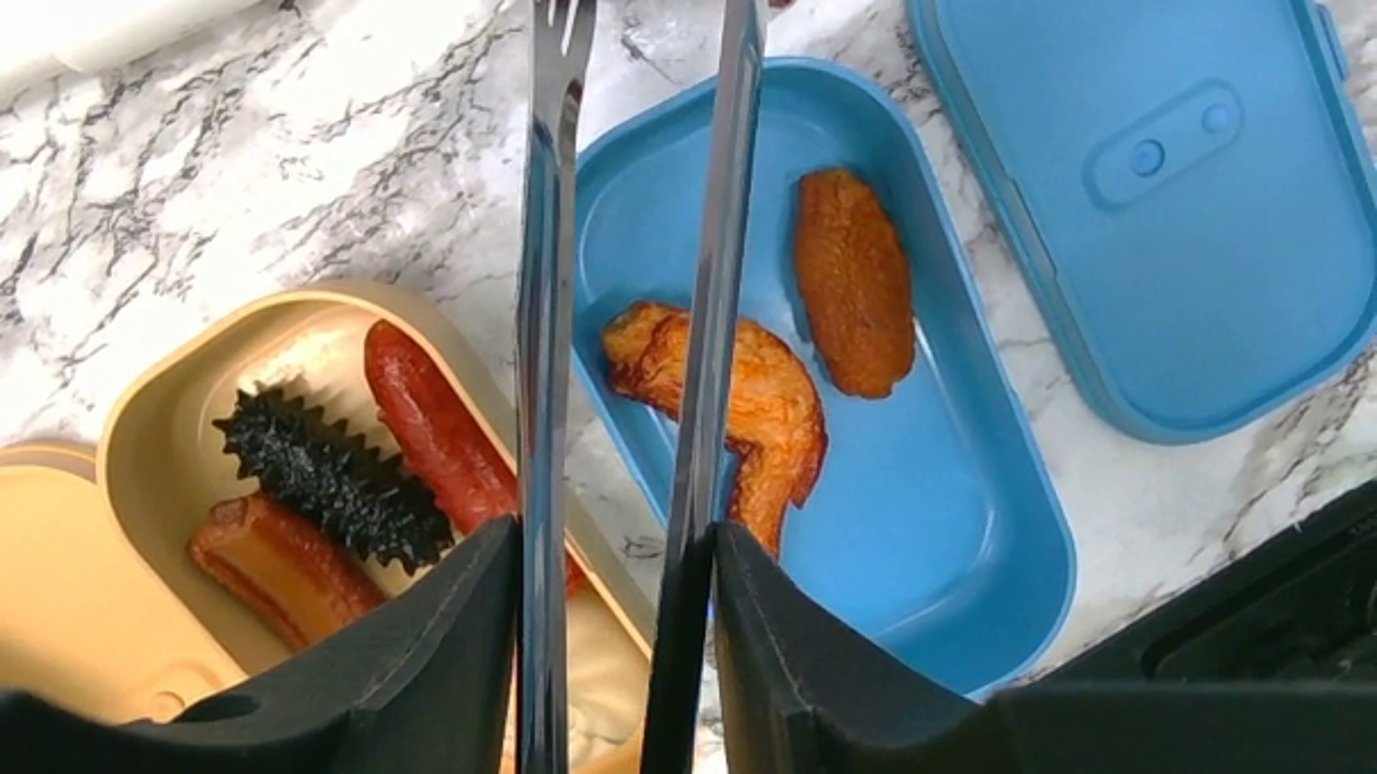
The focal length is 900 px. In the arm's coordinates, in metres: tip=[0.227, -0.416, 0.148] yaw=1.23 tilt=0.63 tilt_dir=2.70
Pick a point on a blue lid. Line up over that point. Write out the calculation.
Blue lid: pixel (1132, 51)
Spot straight below the gripper: (605, 416)
Offset right in the picture ≈ 0.150 m
Offset up in the picture ≈ 0.098 m
Picture right, in the arm's axes = (cos(yaw), sin(yaw)) = (cos(1.23), sin(1.23)) = (0.334, 0.942)
Picture up, in the arm's axes = (-sin(yaw), cos(yaw)) = (-0.942, 0.334)
Move = offset right × picture right + offset up × picture up = 0.150 × (0.334, 0.942) + 0.098 × (-0.942, 0.334) = (-0.042, 0.174) m
Target = tip + move = (0.227, -0.416) + (-0.042, 0.174) = (0.185, -0.242) m
Distance to move = √((-0.042)² + 0.174²) = 0.179 m
Already lined up (within 0.02 m)? 0.179 ≥ 0.02, so no
